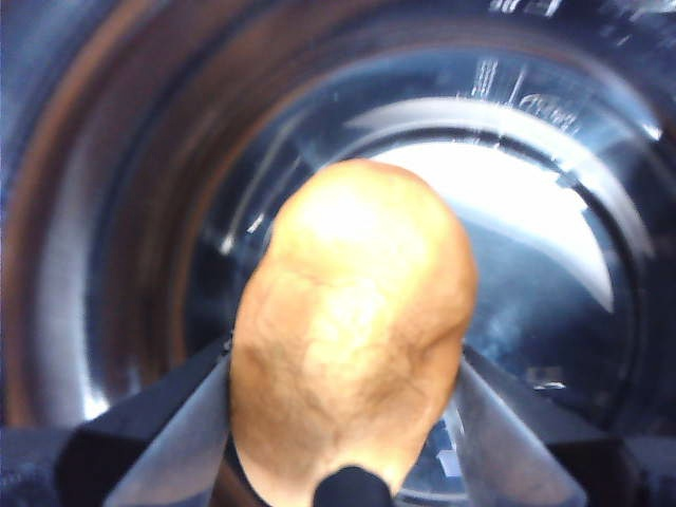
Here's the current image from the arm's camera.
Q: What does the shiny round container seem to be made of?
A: Metal
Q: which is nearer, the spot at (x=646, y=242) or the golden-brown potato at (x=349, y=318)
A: the golden-brown potato at (x=349, y=318)
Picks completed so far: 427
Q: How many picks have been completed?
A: 427 picks have been completed so far.
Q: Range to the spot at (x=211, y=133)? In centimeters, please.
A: 14.6 centimeters
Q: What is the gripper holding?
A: It is holding a lumpy, golden-brown object that looks like a potato.
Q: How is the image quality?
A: The image is blurry, with bright glare in places.
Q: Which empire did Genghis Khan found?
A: The Mongol Empire
